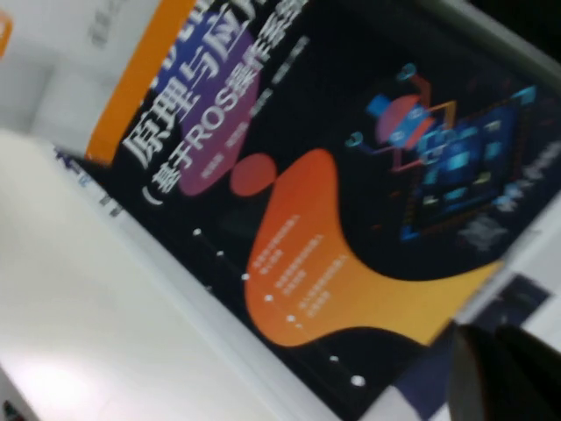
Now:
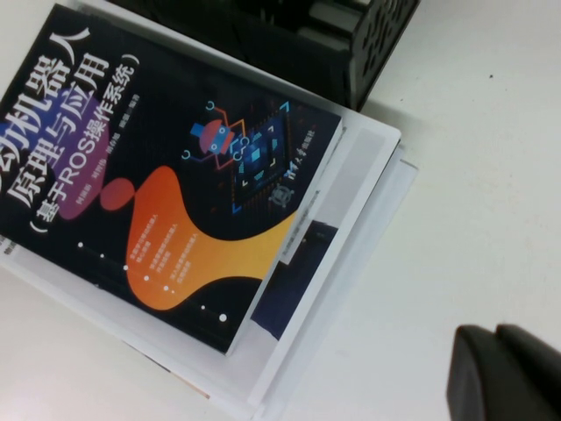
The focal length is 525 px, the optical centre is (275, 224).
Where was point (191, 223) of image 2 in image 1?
[342, 239]
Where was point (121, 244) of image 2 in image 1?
[245, 243]
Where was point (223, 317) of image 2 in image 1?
[357, 379]
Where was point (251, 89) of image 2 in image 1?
[473, 57]
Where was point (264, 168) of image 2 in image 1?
[466, 185]
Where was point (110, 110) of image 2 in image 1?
[266, 55]
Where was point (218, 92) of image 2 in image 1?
[424, 52]
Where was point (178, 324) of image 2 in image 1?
[296, 369]
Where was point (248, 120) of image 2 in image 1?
[461, 104]
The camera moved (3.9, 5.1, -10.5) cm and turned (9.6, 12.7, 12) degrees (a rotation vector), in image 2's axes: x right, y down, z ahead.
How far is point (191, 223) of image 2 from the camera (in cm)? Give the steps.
Match in image 1: (342, 239)
Lens distortion: small
Corrected for the turn = (342, 239) rotated by (-9.6, -12.7, -12) degrees = (237, 325)
Parallax in y = 325 - 223 = 102 px
Pixels from centre = 325 - 224 = 101 px
Depth = (focal length * move down - pixels from centre * move ahead) / parallax = (525 * 5.1 - 101 * (-10.5)) / 102 = (2677.5 - (-1060.5)) / 102 = 3738 / 102 = 36.6 cm
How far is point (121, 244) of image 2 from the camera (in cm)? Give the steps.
Match in image 1: (245, 243)
Lens distortion: small
Corrected for the turn = (245, 243) rotated by (-9.6, -12.7, -12) degrees = (138, 354)
Parallax in y = 354 - 244 = 110 px
Pixels from centre = 354 - 224 = 130 px
Depth = (focal length * move down - pixels from centre * move ahead) / parallax = (525 * 5.1 - 130 * (-10.5)) / 110 = (2677.5 - (-1365)) / 110 = 4042.5 / 110 = 36.8 cm
